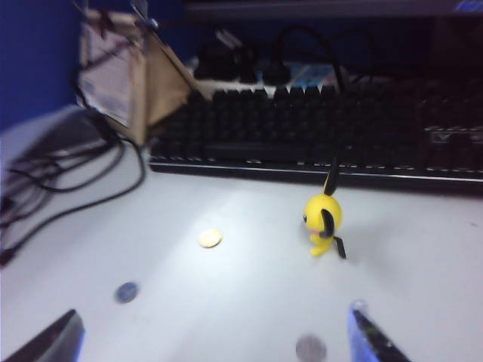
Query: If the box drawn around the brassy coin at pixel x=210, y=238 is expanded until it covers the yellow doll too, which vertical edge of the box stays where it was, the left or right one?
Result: Left
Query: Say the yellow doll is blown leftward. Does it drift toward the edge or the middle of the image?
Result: The middle
